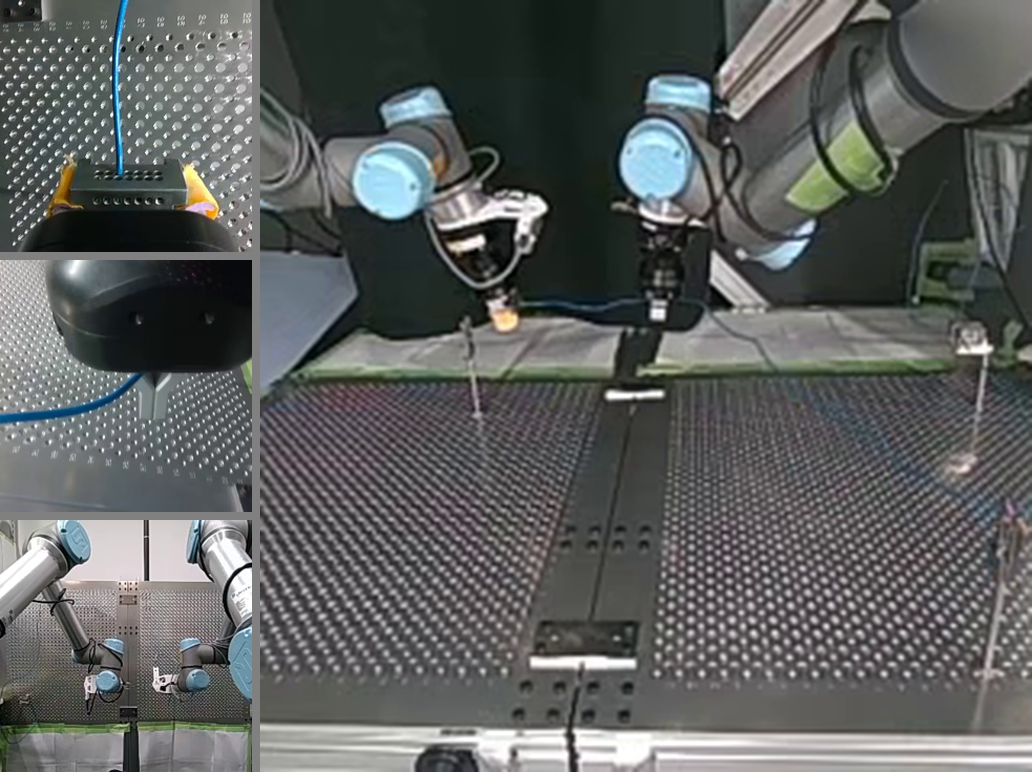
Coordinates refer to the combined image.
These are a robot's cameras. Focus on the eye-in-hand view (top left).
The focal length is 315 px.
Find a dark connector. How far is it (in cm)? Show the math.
Location: (127, 191)
Edges: (71, 184), (185, 184)
Apparent size = 185 − 71 = 114 px
Real size ≈ 4.3 cm
Distance = focal length × real size / apparent size = 315 × 4.3 / 114 = 11.9 cm
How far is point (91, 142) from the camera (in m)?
0.36
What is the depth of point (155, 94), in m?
0.33
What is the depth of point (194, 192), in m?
0.12
